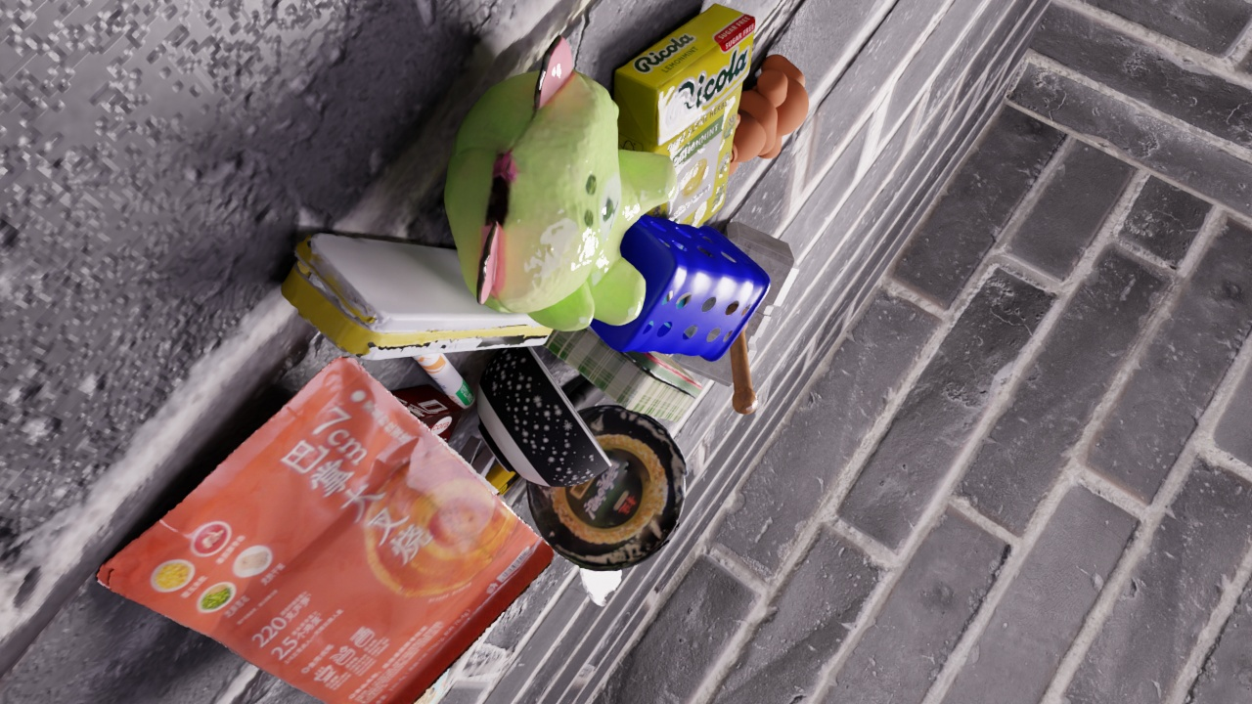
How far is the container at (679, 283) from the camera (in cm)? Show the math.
Edge pixels: (620, 246), (763, 299)
True span across the view ~ 11.1 cm
Span in the image = sqrt((763 - 620)**2 + (299 - 246)**2) = 153 px
Focal length ~ 900 px
Depth = focal length * true span / span in the image = 900 * 11.1 / 153 = 65.3 cm
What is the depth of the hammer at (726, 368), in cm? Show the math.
Edge pixels: (772, 236), (715, 382)
True span across the view ~ 15.8 cm
Span in the image = sqrt((772 - 715)**2 + (382 - 236)**2) = 157 px
Depth = focal length * true span / span in the image = 900 * 15.8 / 157 = 90.6 cm
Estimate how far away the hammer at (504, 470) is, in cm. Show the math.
Edge pixels: (485, 477), (586, 380)
True span across the view ~ 12.7 cm
Span in the image = sqrt((586 - 485)**2 + (477 - 380)**2) = 140 px
Depth = focal length * true span / span in the image = 900 * 12.7 / 140 = 81.6 cm
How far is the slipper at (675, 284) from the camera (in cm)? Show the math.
Edge pixels: (672, 221), (675, 355)
True span across the view ~ 13.4 cm
Span in the image = sqrt((675 - 672)**2 + (355 - 221)**2) = 134 px
Depth = focal length * true span / span in the image = 900 * 13.4 / 134 = 90.0 cm
